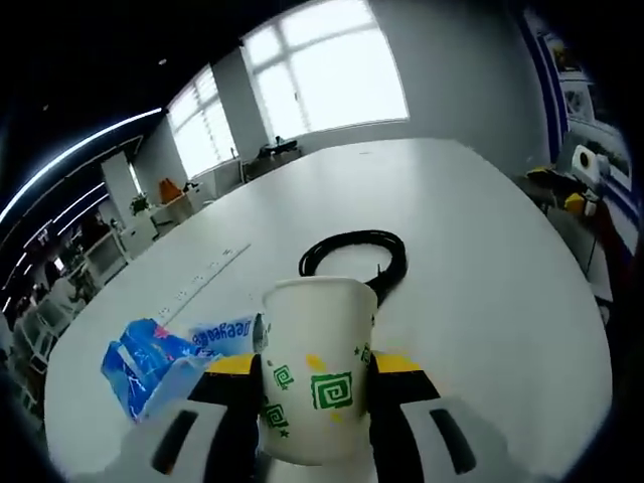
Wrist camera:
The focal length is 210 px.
Quick check: how far is the spot at pixel (352, 333) from the spot at pixel (263, 373)? Answer in centimeters. Round it. Don't use digits.

Five centimetres.

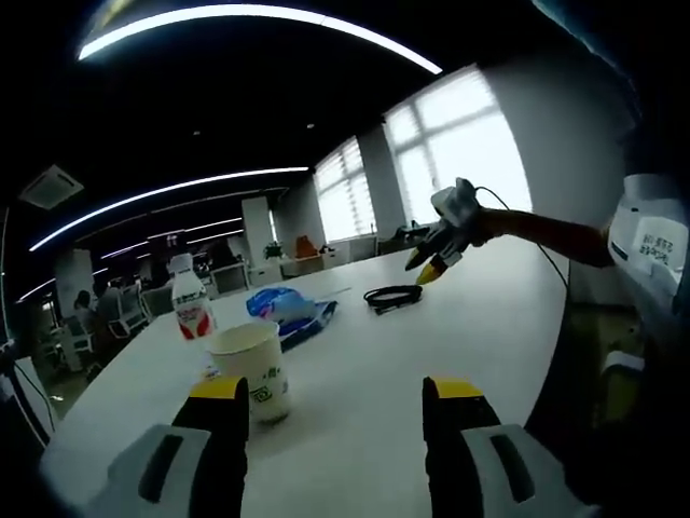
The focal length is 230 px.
Quick check: how far is the spot at pixel (326, 465) from the spot at pixel (386, 337)? Answer in centimeters. Round it. Don't use digits.

Twenty-three centimetres.

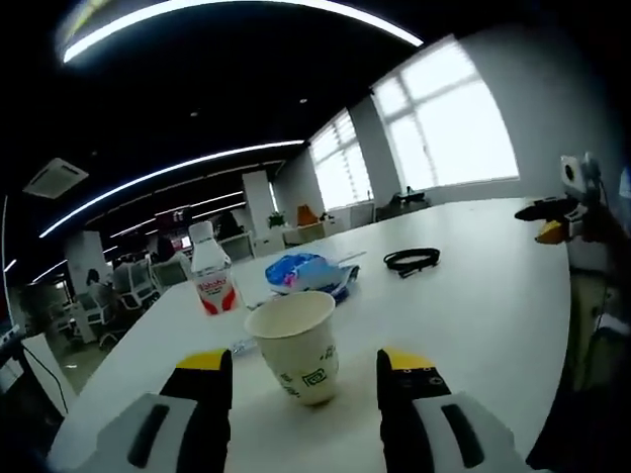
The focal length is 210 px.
Quick check: how far is the spot at pixel (204, 171) from the spot at pixel (433, 182)? Answer in centimeters. Round it. Don't use digits.

Five hundred ten centimetres.

